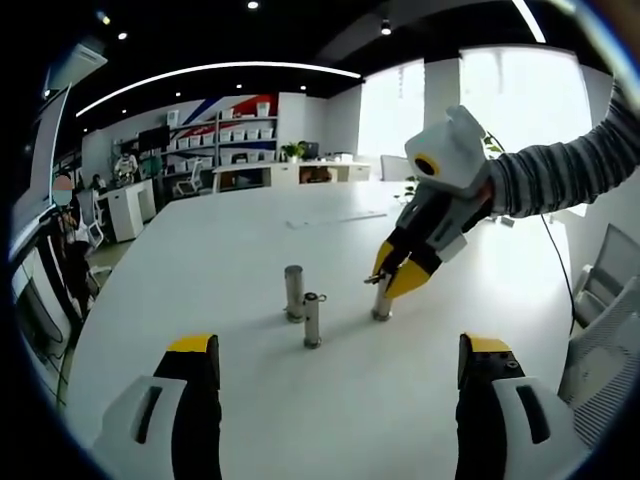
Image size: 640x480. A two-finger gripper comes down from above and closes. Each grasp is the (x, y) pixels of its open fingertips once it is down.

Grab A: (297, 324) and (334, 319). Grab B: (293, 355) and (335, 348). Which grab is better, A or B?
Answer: A

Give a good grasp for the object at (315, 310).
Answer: [[283, 313], [347, 328]]

